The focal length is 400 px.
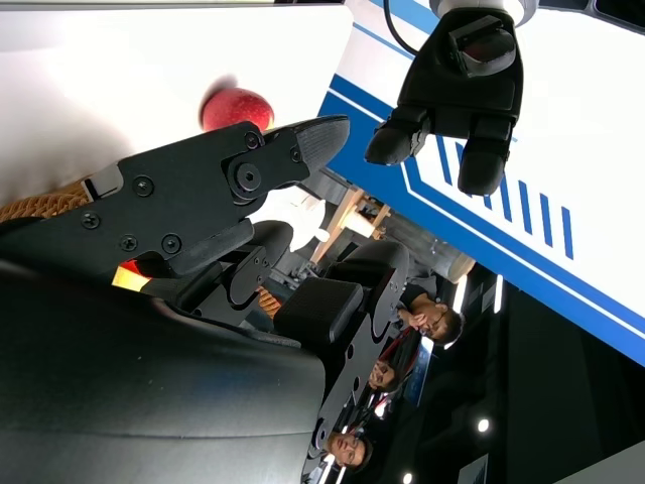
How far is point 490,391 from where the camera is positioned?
3.772m

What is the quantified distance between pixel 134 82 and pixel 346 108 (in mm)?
930

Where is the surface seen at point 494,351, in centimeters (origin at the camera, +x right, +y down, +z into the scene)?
(174.6, 110.1, 409.0)

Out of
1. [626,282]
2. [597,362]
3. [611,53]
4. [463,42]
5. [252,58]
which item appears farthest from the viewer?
[597,362]

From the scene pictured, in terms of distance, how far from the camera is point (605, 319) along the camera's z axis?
1.115m

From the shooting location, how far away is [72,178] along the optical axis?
277 mm

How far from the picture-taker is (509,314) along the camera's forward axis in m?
4.236

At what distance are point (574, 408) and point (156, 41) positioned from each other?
3526 millimetres

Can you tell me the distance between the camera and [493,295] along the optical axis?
474.0 cm

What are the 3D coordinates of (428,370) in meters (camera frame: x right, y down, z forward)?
(1.223, 1.486, 4.692)

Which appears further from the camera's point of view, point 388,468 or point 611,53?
point 388,468

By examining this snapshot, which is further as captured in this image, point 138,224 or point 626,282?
point 626,282

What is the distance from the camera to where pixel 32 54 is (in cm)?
20.3

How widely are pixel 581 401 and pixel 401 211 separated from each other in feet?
8.649

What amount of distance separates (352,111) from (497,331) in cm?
381.7

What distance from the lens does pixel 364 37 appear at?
3.506 ft

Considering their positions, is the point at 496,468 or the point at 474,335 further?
the point at 474,335

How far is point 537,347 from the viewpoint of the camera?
3604 millimetres

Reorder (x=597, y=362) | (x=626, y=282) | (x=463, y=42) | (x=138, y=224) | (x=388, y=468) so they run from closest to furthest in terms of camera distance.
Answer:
(x=138, y=224) < (x=463, y=42) < (x=626, y=282) < (x=597, y=362) < (x=388, y=468)

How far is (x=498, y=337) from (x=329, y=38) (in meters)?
4.203

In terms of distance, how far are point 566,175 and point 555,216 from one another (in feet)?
0.384

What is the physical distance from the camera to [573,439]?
2.735m

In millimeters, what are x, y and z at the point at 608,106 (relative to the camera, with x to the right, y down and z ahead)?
(621, -304, 862)
